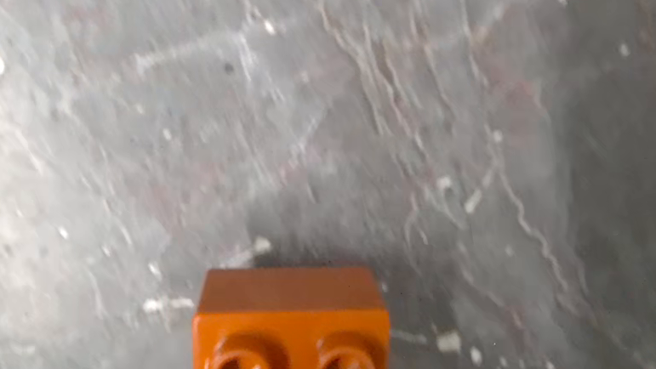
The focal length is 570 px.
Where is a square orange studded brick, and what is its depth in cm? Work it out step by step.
Position in the image: (292, 329)
Opposite edges: (193, 340), (388, 337)
Size in pixels = √((388 − 193)² + (340 − 337)²) = 195 px
Physical size ≈ 3.1 cm
Distance = focal length × physical size ÷ size in pixels = 570 × 3.1 ÷ 195 = 9.1 cm
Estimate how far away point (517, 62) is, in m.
0.12
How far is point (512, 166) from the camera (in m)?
0.12
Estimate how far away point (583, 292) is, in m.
0.13
